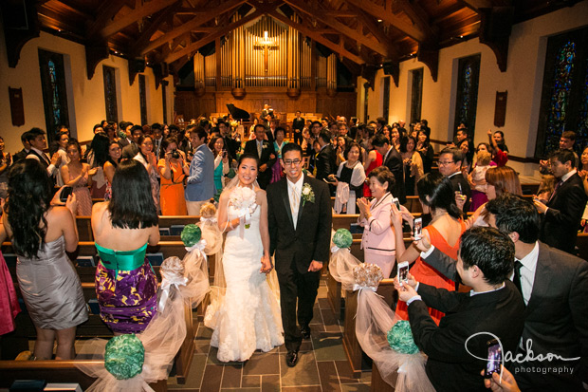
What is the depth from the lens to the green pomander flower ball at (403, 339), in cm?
205.3
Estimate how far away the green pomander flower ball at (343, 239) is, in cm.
335.2
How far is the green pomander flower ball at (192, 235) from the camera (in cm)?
338.9
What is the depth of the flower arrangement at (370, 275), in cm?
267.8
